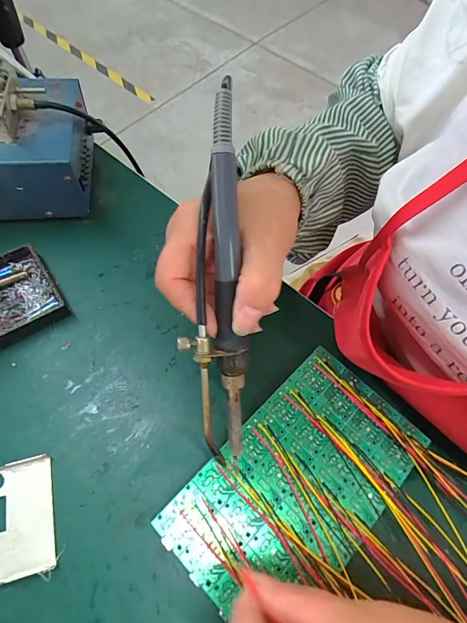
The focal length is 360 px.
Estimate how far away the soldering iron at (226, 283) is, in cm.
19.7
